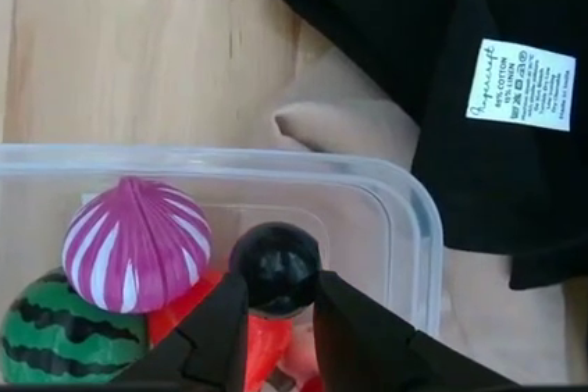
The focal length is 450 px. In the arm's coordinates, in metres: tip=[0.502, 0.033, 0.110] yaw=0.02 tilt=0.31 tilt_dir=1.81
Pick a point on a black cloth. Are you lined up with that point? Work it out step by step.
Black cloth: pixel (581, 125)
Spot straight below the gripper: (288, 288)
Offset right in the image ≈ 0.099 m
Offset up in the image ≈ 0.045 m
Image right, in the arm's axes = (cos(yaw), sin(yaw)) = (cos(0.02), sin(0.02)) = (1.000, 0.020)
Image up, in the arm's axes = (-sin(yaw), cos(yaw)) = (-0.020, 1.000)
Move = offset right * image right + offset up * image up = 0.099 * (1.000, 0.020) + 0.045 * (-0.020, 1.000) = (0.098, 0.047) m
Goal = tip + move = (0.502, 0.033) + (0.098, 0.047) = (0.600, 0.080) m
Distance to move = sqrt(0.098^2 + 0.047^2) = 0.109 m
Lined up (within 0.02 m)? 0.109 >= 0.02, so no
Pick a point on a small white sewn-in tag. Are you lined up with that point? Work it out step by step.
Small white sewn-in tag: pixel (519, 85)
Spot straight below the gripper: (288, 288)
Offset right in the image ≈ 0.074 m
Offset up in the image ≈ 0.057 m
Image right, in the arm's axes = (cos(yaw), sin(yaw)) = (cos(0.02), sin(0.02)) = (1.000, 0.020)
Image up, in the arm's axes = (-sin(yaw), cos(yaw)) = (-0.020, 1.000)
Move = offset right * image right + offset up * image up = 0.074 * (1.000, 0.020) + 0.057 * (-0.020, 1.000) = (0.073, 0.058) m
Goal = tip + move = (0.502, 0.033) + (0.073, 0.058) = (0.575, 0.091) m
Distance to move = sqrt(0.073^2 + 0.058^2) = 0.093 m
Lined up (within 0.02 m)? 0.093 >= 0.02, so no
